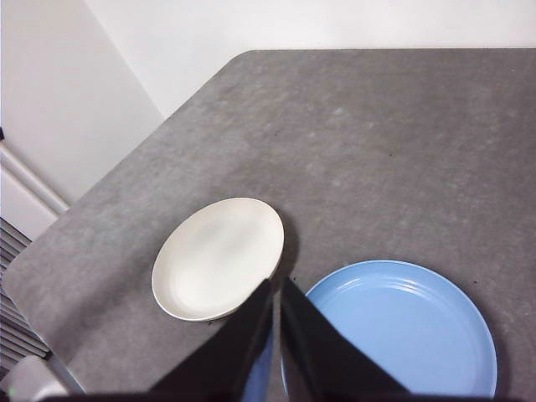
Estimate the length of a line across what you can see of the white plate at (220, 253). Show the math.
True size: about 19.9 cm
Edges: (164, 309), (269, 207)
Size in pixels = sqrt((269 - 164)^2 + (309 - 207)^2) = 146 px
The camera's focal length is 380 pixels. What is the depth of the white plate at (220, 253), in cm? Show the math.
Depth = focal length * true size / size in pixels = 380 * 19.9 / 146 = 51.8 cm
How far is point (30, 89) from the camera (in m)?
1.208
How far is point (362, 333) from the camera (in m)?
0.401
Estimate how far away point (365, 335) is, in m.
0.399
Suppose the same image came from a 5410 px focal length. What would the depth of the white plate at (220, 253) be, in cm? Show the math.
Depth = focal length * true size / size in pixels = 5410 * 19.9 / 146 = 737.4 cm
